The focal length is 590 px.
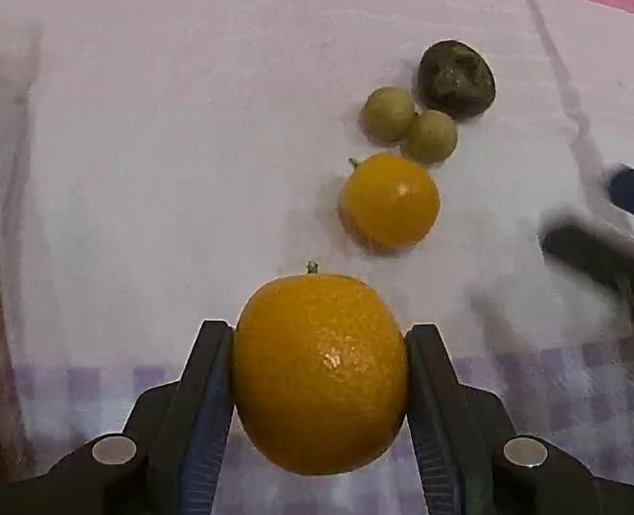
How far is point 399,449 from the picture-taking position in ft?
0.74

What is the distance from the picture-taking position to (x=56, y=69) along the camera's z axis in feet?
0.81

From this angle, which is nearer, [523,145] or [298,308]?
[298,308]

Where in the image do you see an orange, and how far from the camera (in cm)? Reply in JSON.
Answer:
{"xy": [320, 373], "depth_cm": 10.2}

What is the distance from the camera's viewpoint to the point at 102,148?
23.8 centimetres

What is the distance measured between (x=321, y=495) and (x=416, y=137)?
0.16 m

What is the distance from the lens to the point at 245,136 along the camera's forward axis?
25.8 centimetres

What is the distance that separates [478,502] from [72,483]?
5.4cm

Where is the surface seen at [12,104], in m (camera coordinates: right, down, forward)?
(-0.137, -0.065, 0.234)

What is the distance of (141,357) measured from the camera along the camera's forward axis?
0.21m

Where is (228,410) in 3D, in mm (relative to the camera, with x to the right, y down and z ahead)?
(-17, 29, 108)

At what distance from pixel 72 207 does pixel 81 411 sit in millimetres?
82

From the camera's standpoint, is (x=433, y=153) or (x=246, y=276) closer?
(x=246, y=276)

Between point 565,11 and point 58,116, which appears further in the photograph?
point 565,11

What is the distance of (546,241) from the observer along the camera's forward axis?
0.646 ft

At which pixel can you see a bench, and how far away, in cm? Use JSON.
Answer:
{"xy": [238, 36], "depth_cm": 27.8}

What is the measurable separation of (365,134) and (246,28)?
0.08 metres

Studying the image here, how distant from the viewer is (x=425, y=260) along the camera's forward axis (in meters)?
0.26

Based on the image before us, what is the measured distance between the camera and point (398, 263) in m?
0.26
